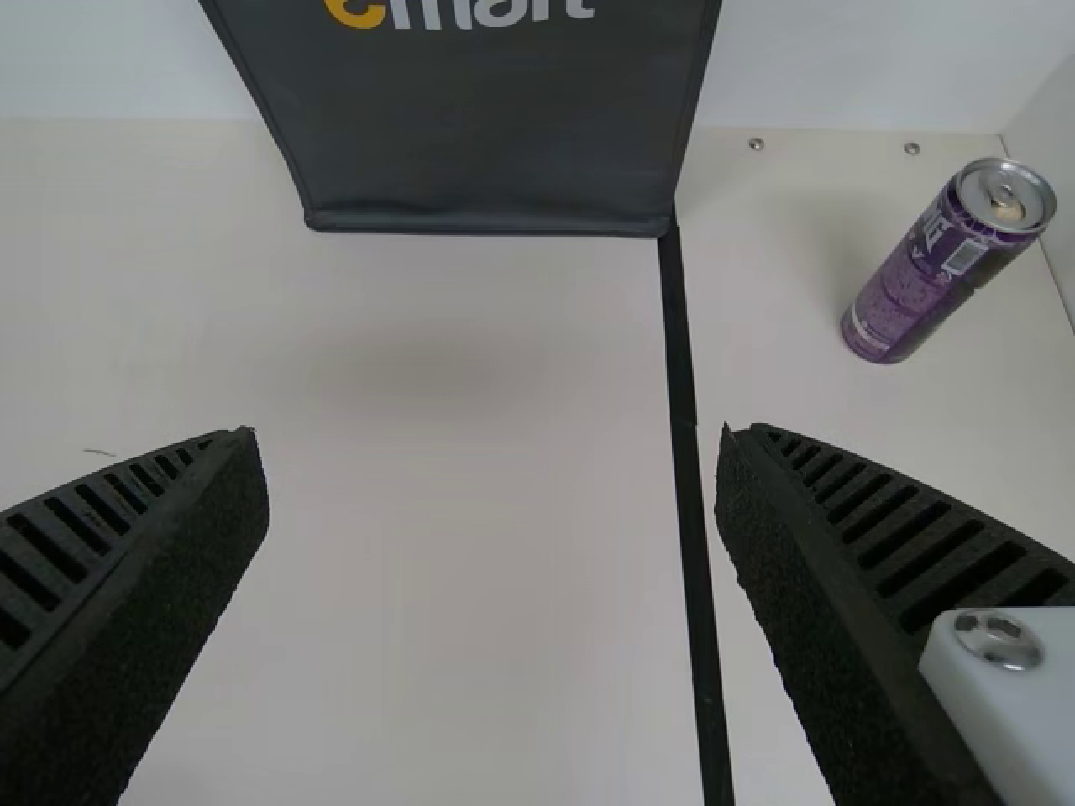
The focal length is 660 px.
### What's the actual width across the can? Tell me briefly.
The physical width of the can comes out to 5.4 centimetres.

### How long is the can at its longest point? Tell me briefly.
Tip to tip, the can measures about 15.8 centimetres.

